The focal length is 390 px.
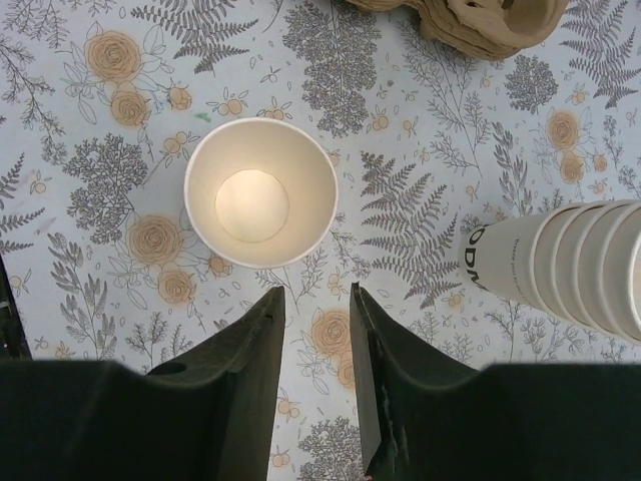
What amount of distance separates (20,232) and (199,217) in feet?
0.544

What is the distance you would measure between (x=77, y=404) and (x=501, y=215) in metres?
0.413

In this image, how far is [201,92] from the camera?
32.3 centimetres

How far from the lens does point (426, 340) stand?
374 mm

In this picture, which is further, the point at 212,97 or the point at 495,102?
the point at 495,102

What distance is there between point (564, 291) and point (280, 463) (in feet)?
0.879

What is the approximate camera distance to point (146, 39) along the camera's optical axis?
1.024 ft

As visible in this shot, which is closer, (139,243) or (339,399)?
(139,243)

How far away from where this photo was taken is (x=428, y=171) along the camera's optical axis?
14.60 inches

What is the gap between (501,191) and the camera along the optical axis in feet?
1.279

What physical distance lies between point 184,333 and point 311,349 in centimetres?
10.9

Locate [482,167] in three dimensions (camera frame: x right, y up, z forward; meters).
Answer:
(0.158, 0.075, 0.384)

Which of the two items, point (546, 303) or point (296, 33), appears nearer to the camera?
point (546, 303)

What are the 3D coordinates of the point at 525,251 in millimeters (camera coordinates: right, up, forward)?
(146, -4, 279)

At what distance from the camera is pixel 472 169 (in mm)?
382

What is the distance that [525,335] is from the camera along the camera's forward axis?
0.399 m

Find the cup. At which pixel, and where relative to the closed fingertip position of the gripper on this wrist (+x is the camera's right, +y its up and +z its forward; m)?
[259,205], offset (-0.050, 0.052, 0.184)

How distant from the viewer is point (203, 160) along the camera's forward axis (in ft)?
0.761
